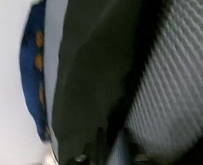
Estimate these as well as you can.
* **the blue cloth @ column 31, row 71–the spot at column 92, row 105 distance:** 49 centimetres.
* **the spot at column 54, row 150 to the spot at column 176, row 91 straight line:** 88 centimetres.
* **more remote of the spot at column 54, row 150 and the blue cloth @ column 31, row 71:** The spot at column 54, row 150.
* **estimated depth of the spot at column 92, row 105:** 15 centimetres.
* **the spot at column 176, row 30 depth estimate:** 7 centimetres.
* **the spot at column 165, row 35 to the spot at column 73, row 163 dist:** 10 centimetres.
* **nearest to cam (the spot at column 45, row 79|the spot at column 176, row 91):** The spot at column 176, row 91.
